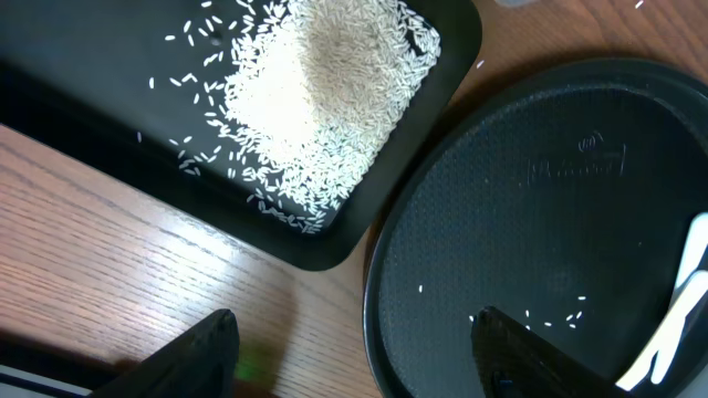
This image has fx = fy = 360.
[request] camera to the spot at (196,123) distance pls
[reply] 22.8 cm.
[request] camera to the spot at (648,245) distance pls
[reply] 31.6 cm.
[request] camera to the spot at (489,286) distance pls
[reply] 29.9 cm.
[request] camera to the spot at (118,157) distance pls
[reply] 21.4 cm.
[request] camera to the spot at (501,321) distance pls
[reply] 8.1 cm.
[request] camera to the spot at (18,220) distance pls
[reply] 22.7 cm.
